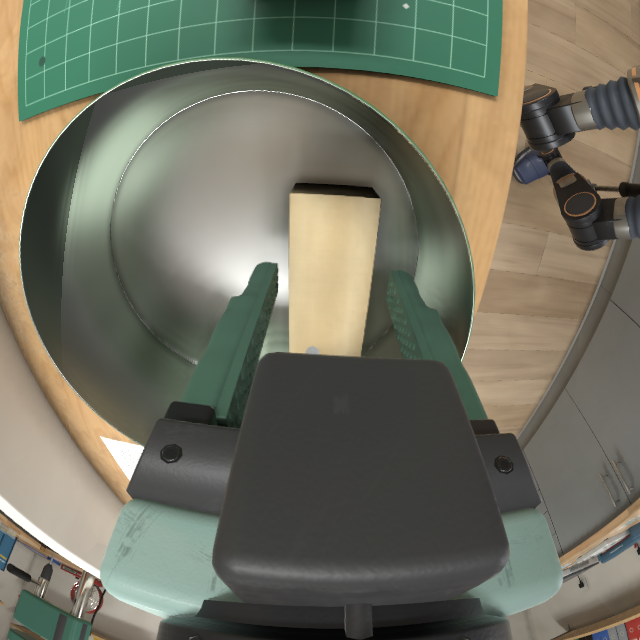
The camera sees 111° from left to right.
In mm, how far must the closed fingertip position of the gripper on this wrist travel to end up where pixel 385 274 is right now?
40

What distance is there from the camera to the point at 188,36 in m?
0.116

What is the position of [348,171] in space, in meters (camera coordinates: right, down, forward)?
(0.015, -0.077, 0.159)

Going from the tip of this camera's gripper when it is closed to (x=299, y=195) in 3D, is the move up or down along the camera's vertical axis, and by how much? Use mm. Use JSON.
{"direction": "up", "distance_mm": 35}

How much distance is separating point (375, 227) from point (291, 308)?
0.195 feet

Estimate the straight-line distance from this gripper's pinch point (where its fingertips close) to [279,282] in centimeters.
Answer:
4.2

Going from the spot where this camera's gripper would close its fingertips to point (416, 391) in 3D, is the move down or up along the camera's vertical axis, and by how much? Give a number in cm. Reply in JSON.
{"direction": "down", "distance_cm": 3.0}

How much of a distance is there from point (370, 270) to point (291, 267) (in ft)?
0.126

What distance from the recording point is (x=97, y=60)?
0.380ft

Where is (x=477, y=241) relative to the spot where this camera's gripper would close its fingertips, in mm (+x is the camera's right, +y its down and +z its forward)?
(89, -28, 14)

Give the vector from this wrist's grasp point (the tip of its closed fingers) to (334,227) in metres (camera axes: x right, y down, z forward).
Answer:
(0.000, -0.022, -0.021)

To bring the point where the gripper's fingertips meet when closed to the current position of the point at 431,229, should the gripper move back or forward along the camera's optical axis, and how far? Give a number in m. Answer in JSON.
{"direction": "back", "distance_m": 0.025}

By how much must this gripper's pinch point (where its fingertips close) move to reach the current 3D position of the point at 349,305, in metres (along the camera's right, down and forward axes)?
(0.008, 0.013, 0.001)

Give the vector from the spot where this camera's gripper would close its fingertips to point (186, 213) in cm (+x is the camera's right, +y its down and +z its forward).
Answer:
(-8.3, -4.1, 0.4)

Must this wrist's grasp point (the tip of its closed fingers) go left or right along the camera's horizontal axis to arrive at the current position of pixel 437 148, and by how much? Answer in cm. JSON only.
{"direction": "right", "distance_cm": 5.6}

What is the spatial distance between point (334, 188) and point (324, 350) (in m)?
0.088

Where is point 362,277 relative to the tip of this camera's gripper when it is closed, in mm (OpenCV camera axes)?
(14, -1, -8)

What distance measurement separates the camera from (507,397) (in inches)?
59.36

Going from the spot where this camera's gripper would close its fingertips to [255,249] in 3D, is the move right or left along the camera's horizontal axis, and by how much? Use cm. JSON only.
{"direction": "left", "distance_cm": 4.4}

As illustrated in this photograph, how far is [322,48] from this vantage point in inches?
4.86
